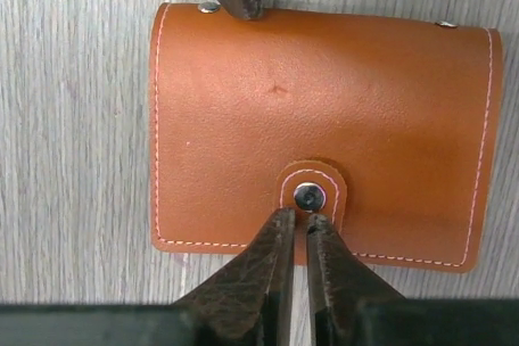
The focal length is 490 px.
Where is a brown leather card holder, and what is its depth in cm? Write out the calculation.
Location: (345, 103)
Opposite edges: (150, 125), (493, 149)
Apparent span = sqrt((493 - 150)^2 + (149 - 125)^2) = 344 px
True span ≈ 10.3 cm
Distance from the camera = focal length * true span / apparent span = 490 * 10.3 / 344 = 14.7 cm
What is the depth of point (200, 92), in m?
0.149
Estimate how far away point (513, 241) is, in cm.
17.5
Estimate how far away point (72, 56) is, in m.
0.171
